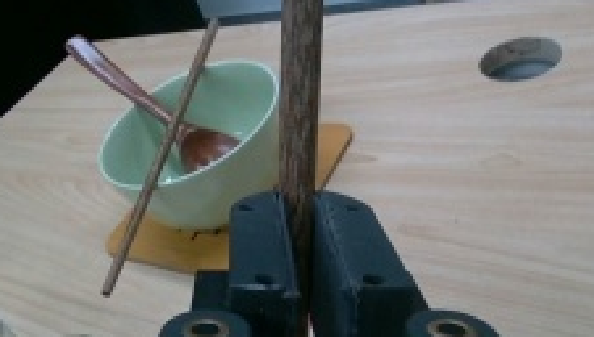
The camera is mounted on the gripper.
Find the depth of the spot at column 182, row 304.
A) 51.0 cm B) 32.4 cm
B
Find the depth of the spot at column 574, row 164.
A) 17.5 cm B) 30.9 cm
B
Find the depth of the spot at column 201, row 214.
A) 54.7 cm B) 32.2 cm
B
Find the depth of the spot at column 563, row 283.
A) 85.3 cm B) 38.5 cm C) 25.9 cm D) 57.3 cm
C
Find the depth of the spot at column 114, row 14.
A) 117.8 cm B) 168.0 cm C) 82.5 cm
B
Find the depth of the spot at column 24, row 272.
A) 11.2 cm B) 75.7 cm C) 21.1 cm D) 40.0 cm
D
